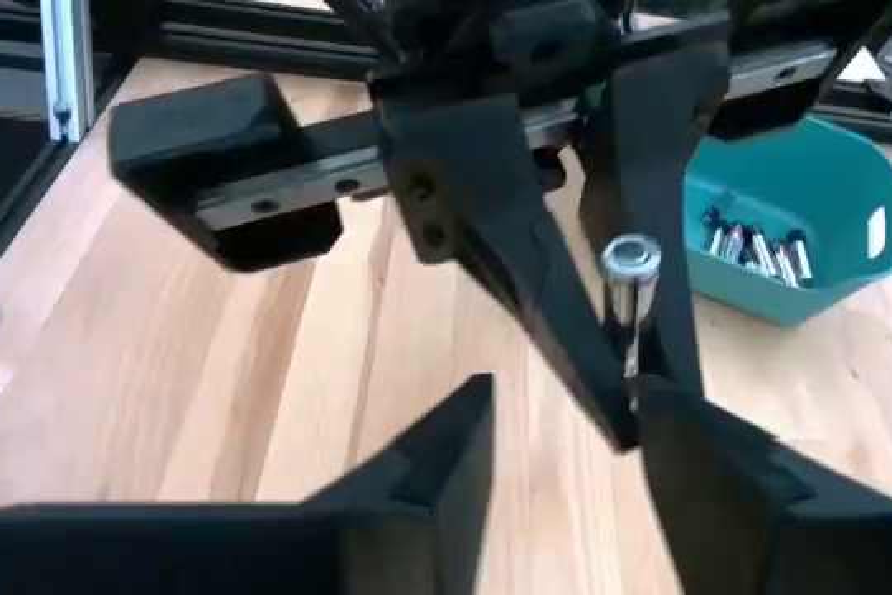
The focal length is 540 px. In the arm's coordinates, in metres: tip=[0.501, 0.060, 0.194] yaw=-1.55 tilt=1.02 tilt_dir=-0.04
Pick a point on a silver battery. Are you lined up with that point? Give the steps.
Silver battery: pixel (631, 258)
Going straight down, the gripper lands at: (571, 392)
Error right in the picture: about 0.009 m
Error up in the picture: about 0.021 m
Picture right, in the arm's axes = (cos(yaw), sin(yaw)) = (cos(-1.55), sin(-1.55)) = (0.021, -1.000)
Picture up, in the arm's axes = (-sin(yaw), cos(yaw)) = (1.000, 0.021)
Move = error right * picture right + error up * picture up = 0.009 * (0.021, -1.000) + 0.021 * (1.000, 0.021) = (0.021, -0.009) m
New position = tip + move = (0.501, 0.060) + (0.021, -0.009) = (0.522, 0.051) m
Distance to move = sqrt(0.021^2 + (-0.009)^2) = 0.023 m
Lined up (within 0.02 m)? 0.023 >= 0.02, so no
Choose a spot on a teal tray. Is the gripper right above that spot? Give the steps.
Teal tray: pixel (803, 179)
Going straight down, the gripper lands at: (571, 392)
Error right in the picture: about 0.225 m
Error up in the picture: about 0.277 m
Picture right, in the arm's axes = (cos(yaw), sin(yaw)) = (cos(-1.55), sin(-1.55)) = (0.021, -1.000)
Picture up, in the arm's axes = (-sin(yaw), cos(yaw)) = (1.000, 0.021)
Move = error right * picture right + error up * picture up = 0.225 * (0.021, -1.000) + 0.277 * (1.000, 0.021) = (0.282, -0.219) m
New position = tip + move = (0.501, 0.060) + (0.282, -0.219) = (0.783, -0.159) m
Distance to move = sqrt(0.282^2 + (-0.219)^2) = 0.357 m
Lined up (within 0.02 m)? 0.357 >= 0.02, so no
